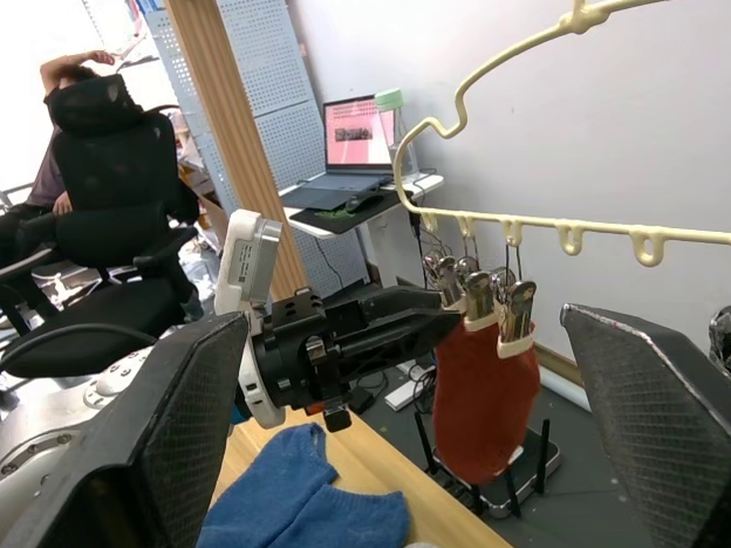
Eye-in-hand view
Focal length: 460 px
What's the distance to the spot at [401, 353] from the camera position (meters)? 0.246 m
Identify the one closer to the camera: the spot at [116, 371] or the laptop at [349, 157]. the spot at [116, 371]
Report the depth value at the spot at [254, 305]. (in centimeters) 24.4 cm
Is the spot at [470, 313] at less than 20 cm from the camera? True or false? false
